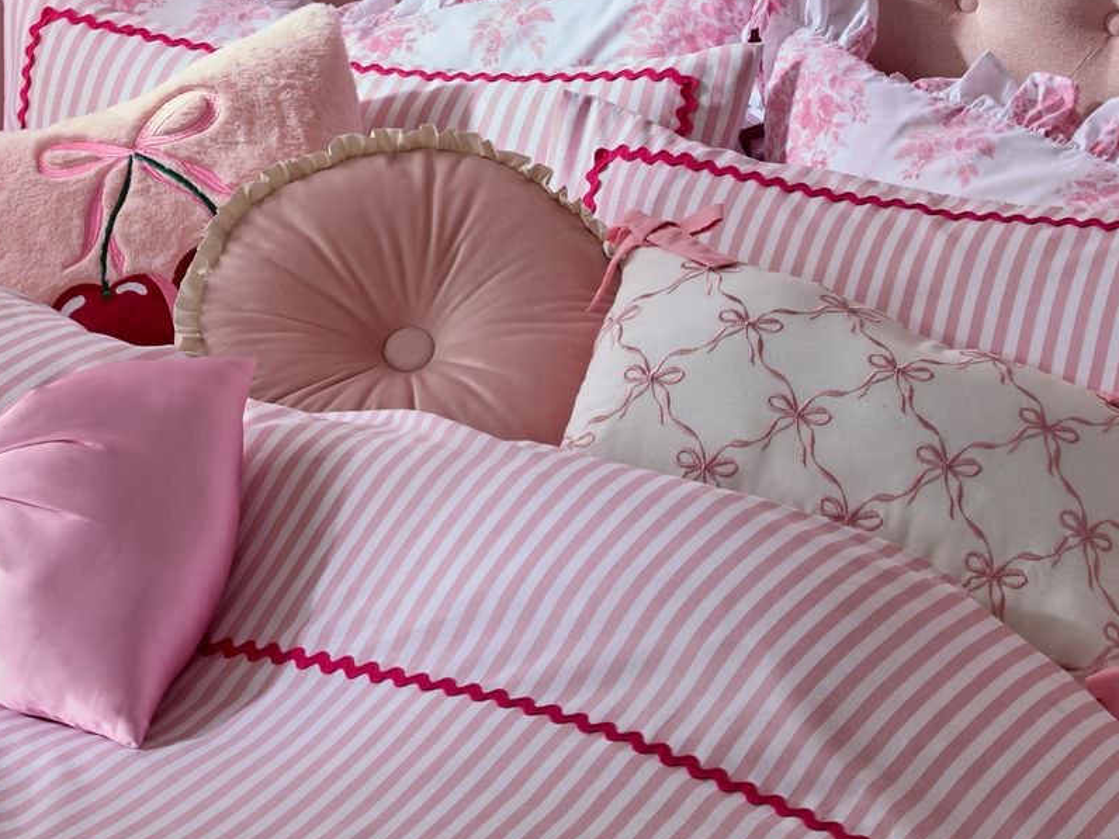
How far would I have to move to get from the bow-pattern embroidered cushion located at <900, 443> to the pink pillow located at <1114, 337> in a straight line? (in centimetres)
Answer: 22.6 centimetres
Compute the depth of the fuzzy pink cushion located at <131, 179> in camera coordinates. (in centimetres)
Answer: 235.2 centimetres
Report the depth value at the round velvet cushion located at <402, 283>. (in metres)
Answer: 2.084 metres
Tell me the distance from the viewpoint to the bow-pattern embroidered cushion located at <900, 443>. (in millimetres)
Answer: 1857 millimetres
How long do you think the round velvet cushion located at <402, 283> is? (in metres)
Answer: 0.335 metres
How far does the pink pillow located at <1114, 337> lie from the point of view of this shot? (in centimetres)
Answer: 196.9 centimetres
